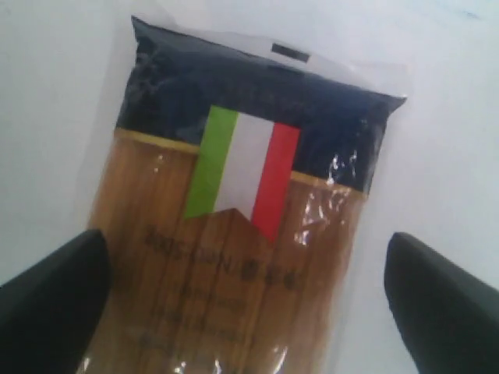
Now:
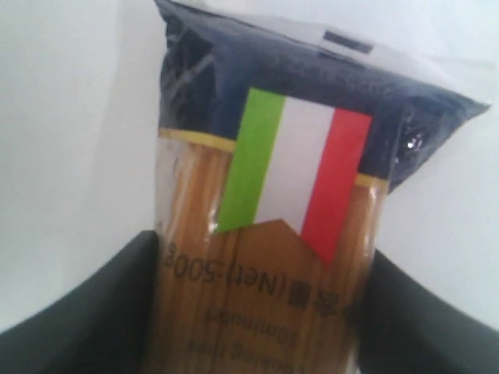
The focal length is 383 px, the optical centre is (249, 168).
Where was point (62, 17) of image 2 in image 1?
[34, 50]
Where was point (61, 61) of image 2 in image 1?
[30, 88]
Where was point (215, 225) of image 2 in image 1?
moved
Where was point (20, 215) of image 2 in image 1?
out of view
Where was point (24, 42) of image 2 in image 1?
out of view
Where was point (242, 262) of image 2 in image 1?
moved
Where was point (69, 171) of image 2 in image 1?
[33, 190]
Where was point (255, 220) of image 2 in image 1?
moved
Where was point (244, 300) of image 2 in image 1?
on the gripper
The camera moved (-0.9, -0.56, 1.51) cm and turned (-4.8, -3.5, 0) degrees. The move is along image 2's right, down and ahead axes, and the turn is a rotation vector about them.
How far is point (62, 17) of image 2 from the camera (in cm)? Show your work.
Same point in image 1: (34, 50)
Lens distortion: small
Corrected for the turn = (34, 50) rotated by (4.8, 3.5, 0) degrees = (58, 18)
Shift in x = 58 - 62 = -4 px, too small to triangulate
Depth ≈ 14.4 cm
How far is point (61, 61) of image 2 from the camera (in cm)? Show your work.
Same point in image 1: (30, 88)
Lens distortion: small
Corrected for the turn = (30, 88) rotated by (4.8, 3.5, 0) degrees = (56, 57)
Shift in x = 56 - 61 = -5 px, too small to triangulate
Depth ≈ 14.4 cm
